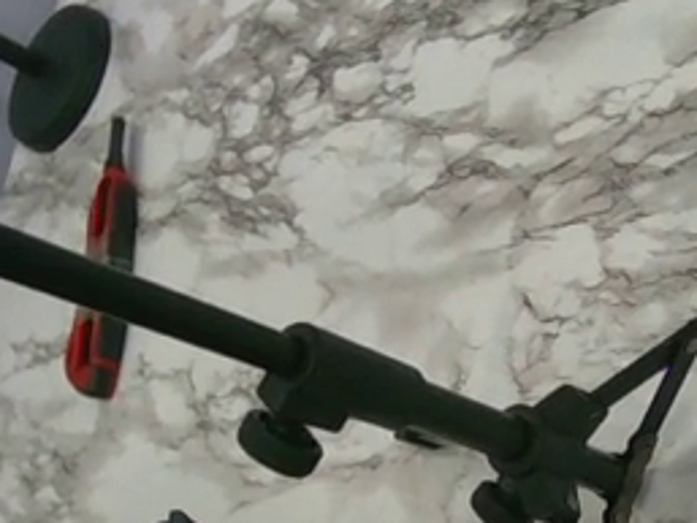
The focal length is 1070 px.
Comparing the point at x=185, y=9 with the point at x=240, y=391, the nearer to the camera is the point at x=240, y=391.
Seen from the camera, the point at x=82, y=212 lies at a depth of 74 centimetres.
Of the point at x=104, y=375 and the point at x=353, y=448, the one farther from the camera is the point at x=104, y=375.
